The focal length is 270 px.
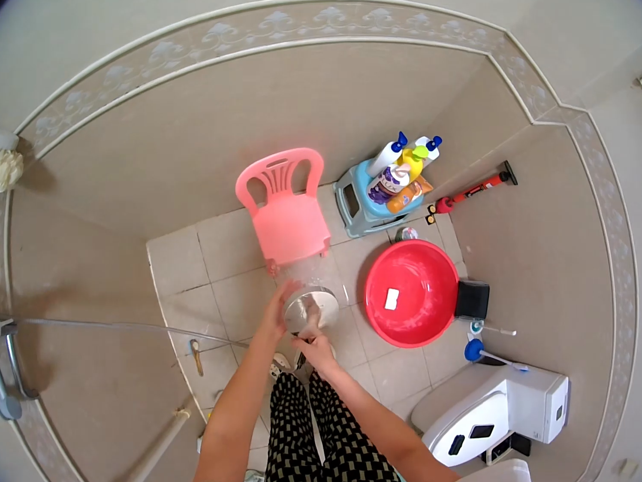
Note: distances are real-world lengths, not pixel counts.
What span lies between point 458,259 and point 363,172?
0.814 m

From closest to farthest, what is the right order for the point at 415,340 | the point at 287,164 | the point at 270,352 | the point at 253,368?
the point at 253,368
the point at 270,352
the point at 287,164
the point at 415,340

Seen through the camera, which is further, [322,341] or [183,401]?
[183,401]

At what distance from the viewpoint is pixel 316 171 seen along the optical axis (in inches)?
35.54

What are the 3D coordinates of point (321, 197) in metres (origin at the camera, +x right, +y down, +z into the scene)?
(0.001, -0.232, 1.400)

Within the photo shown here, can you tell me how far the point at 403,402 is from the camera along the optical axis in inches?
48.42

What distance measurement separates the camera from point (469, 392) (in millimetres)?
1046

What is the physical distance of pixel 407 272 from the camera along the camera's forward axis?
4.443ft

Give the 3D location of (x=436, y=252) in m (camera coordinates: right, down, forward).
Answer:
(0.591, 0.055, 1.269)

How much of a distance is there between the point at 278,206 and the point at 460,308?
1044 millimetres

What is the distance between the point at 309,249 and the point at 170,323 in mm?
819

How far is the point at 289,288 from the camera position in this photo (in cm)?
57.5

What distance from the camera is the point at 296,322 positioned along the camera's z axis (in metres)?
0.627

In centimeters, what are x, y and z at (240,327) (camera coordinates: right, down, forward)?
(-39.9, 42.5, 121.8)

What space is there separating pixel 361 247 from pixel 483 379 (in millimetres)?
989

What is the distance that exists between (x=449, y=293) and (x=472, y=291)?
0.136 metres

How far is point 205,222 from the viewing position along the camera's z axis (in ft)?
4.177

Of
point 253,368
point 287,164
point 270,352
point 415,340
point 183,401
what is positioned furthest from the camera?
point 415,340

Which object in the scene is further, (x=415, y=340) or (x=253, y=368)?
(x=415, y=340)

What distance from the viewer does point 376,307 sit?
4.258 ft

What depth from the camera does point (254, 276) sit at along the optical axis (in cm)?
130.1

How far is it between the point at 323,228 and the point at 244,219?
18.95 inches

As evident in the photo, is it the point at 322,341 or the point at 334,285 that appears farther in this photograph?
the point at 334,285
